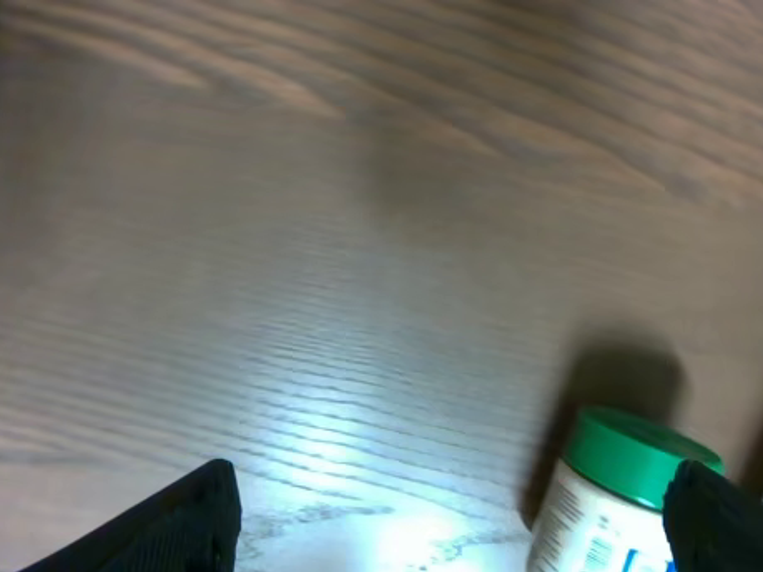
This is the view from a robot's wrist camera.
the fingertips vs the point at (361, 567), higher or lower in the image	higher
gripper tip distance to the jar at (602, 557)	153 mm
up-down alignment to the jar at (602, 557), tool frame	117 mm down
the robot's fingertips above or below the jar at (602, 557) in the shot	above
